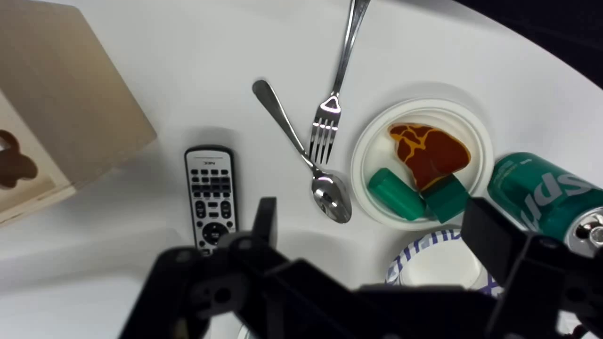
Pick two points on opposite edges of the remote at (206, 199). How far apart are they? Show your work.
Physical size ≈ 4.9 cm
Endpoints: (190, 201), (234, 196)
Apparent size = √((234 − 190)² + (201 − 196)²) = 44 px
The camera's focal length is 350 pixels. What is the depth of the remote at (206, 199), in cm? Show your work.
Distance from the camera = focal length × physical size ÷ apparent size = 350 × 4.9 ÷ 44 = 39.0 cm
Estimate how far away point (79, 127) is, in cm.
26.4
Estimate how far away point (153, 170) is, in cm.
38.4
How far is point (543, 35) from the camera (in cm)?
33.4
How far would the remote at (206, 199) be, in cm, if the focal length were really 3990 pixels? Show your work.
Distance from the camera = focal length × physical size ÷ apparent size = 3990 × 4.9 ÷ 44 = 444.3 cm
